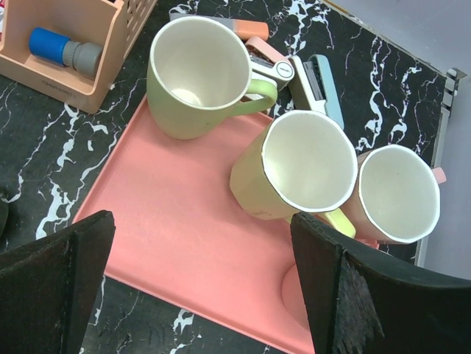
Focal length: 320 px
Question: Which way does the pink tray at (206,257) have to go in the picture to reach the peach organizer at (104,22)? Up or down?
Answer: up

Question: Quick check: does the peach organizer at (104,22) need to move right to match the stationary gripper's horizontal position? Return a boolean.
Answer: true

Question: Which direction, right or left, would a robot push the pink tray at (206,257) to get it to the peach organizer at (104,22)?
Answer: left

